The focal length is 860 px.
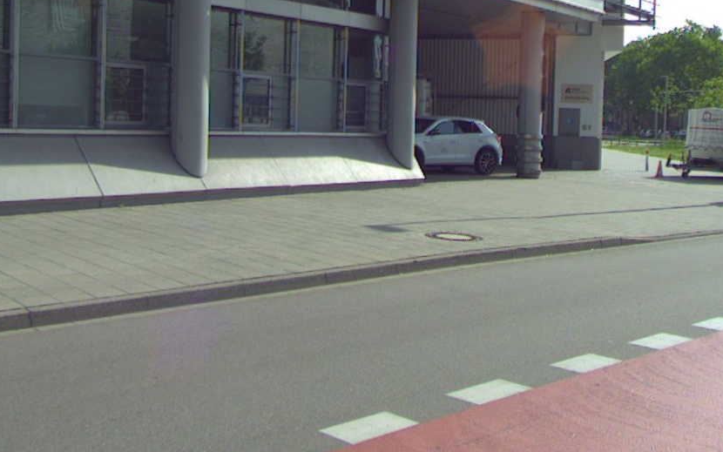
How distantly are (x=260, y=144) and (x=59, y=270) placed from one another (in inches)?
325

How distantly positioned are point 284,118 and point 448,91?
14187 mm

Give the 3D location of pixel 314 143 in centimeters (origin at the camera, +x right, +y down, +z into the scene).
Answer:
(-93, -156, 1688)

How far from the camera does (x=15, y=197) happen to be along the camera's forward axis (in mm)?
11296

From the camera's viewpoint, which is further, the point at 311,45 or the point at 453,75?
the point at 453,75

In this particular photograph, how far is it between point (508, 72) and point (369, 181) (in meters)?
13.5

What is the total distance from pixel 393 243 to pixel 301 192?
5602mm

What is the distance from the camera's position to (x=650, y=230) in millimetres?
13498

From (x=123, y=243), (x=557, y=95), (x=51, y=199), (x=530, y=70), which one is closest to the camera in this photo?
(x=123, y=243)

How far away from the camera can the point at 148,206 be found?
12479mm

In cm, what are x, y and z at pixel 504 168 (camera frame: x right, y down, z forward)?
(422, -167, 2607)

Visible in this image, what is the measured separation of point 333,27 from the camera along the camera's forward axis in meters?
17.9

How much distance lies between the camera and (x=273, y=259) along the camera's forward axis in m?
8.85

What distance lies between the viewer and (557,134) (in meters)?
29.2

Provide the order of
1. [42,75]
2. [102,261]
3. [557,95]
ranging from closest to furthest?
[102,261]
[42,75]
[557,95]

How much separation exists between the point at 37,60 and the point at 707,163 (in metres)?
21.5

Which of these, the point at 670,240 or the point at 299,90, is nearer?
the point at 670,240

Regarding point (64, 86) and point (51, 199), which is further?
point (64, 86)

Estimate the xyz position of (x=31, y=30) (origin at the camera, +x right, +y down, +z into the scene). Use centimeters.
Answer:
(-495, -281, 1241)

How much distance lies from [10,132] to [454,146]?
44.4 ft

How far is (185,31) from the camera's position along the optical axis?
13632 mm

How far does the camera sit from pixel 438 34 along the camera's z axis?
1161 inches

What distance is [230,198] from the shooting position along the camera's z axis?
14165mm
